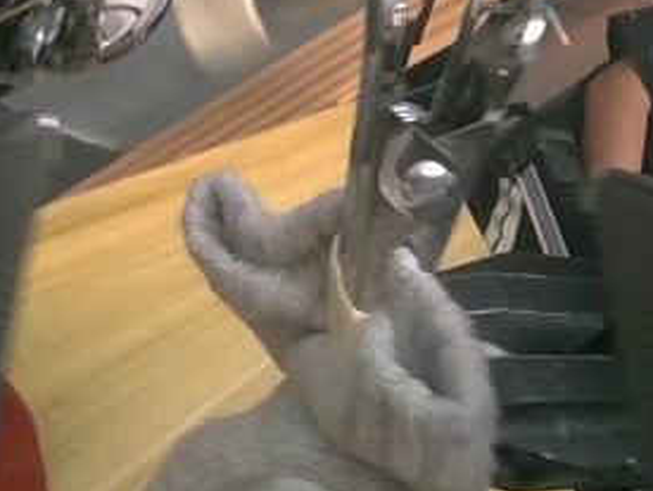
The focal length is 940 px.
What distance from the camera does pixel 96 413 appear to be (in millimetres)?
360

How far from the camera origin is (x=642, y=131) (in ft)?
3.593

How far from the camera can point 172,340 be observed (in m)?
0.405

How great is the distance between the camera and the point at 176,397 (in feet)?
1.283

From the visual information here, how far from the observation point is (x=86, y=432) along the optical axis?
13.95 inches
